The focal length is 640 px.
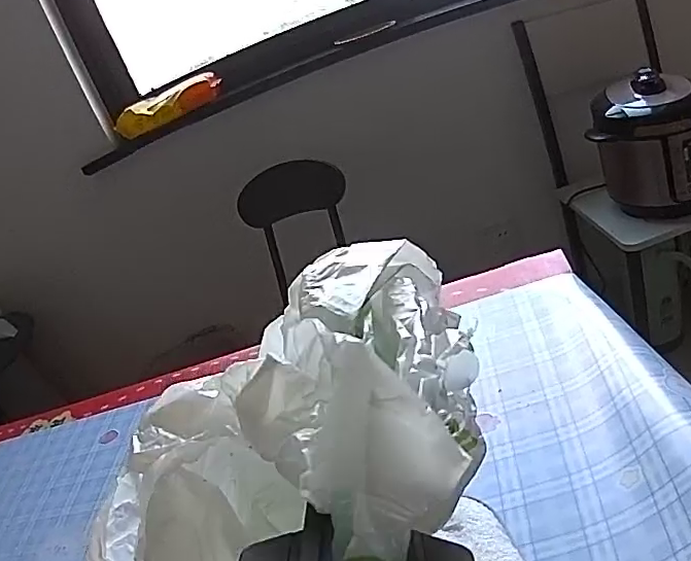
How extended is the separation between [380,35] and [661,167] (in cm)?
65.9

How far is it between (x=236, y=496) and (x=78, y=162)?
4.802ft

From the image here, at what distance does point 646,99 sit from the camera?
1.124 m

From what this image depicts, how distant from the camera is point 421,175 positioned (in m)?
1.499

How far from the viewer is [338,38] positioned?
144.6cm

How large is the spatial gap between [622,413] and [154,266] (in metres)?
1.287

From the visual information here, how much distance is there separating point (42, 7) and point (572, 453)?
1399mm

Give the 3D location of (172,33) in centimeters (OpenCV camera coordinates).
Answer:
(-41.9, -60.7, 142.9)

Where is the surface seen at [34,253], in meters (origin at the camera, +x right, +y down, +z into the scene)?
(-0.783, -0.078, 1.467)

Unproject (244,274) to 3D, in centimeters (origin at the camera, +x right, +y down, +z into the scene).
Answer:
(-24.8, -1.6, 155.0)

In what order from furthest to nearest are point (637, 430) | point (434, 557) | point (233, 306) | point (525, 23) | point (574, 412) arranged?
point (233, 306) > point (525, 23) > point (574, 412) > point (637, 430) > point (434, 557)

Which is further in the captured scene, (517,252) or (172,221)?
(517,252)

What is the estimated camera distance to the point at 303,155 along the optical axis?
144.9 cm

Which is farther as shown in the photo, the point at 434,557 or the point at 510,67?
the point at 510,67

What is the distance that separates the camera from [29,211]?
1423mm

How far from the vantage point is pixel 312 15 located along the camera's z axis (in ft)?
4.783

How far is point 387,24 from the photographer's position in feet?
4.567

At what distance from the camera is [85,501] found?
61.0 centimetres

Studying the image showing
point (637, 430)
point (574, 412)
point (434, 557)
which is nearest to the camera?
point (434, 557)

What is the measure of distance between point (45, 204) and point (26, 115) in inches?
8.86

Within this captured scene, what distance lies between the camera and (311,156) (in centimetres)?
145.1

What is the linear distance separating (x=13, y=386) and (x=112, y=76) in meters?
0.839
